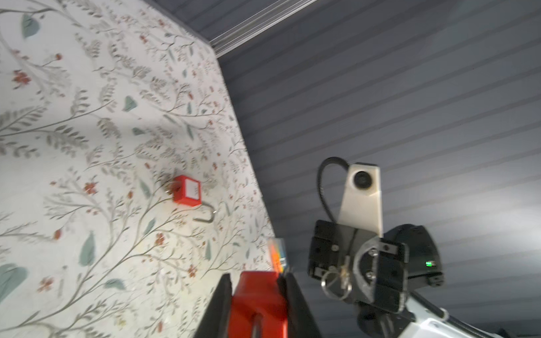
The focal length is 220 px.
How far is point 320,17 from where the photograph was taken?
2.071 ft

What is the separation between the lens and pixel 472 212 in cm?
62.2

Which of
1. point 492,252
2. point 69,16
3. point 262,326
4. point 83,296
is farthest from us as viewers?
point 492,252

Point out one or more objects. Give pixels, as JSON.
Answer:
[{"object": "key ring", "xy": [337, 281]}]

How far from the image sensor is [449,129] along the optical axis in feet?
1.98

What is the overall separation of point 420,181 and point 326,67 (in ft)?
1.28

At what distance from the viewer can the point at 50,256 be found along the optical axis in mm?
184

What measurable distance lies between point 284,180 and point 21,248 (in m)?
0.61

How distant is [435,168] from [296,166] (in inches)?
14.42

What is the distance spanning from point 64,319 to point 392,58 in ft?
2.51

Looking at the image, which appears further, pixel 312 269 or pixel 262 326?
pixel 312 269

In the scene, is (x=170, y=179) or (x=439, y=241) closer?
(x=170, y=179)

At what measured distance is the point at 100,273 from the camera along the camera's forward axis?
0.22 m

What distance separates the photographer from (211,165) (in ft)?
1.54

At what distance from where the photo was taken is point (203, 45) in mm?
598

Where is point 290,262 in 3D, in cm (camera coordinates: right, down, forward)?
(6.4, 29.1, 77.2)

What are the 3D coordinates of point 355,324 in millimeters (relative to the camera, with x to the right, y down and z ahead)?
(265, 460, 752)

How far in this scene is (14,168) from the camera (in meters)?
0.17
